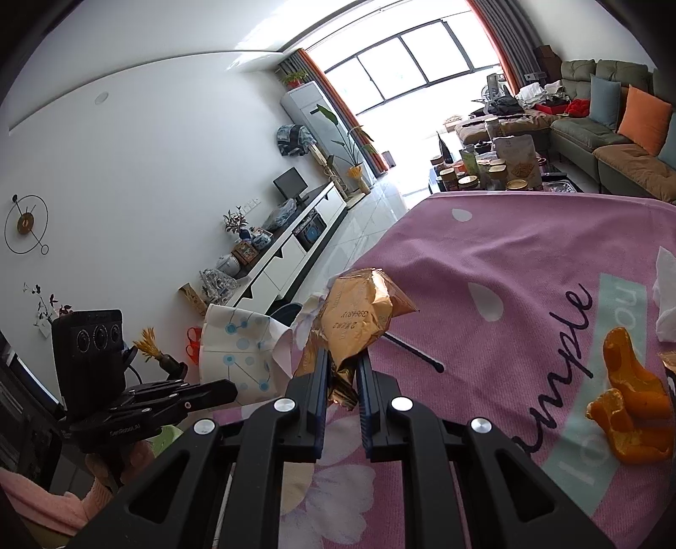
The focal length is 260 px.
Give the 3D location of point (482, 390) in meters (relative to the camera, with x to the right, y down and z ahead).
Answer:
(0.088, 0.061, 0.136)

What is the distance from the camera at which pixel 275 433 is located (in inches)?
2.69

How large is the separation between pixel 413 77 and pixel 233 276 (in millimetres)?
4327

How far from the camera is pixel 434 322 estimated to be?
197 millimetres

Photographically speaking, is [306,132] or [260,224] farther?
[306,132]

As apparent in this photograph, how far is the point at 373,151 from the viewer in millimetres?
3203

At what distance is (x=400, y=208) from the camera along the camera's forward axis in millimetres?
2280

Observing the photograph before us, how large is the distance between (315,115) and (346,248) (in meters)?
1.96

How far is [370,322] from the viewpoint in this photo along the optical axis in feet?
0.42

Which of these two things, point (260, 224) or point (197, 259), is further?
point (260, 224)

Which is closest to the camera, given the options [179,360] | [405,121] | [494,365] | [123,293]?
[494,365]

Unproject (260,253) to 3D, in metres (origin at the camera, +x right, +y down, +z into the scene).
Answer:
(-0.634, -0.307, 1.978)

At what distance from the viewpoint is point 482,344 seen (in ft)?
0.52

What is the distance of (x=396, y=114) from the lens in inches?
145.86

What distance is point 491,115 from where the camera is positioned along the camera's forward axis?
1.90 m

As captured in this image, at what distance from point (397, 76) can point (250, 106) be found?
2.71 m

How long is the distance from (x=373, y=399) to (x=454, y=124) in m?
4.59
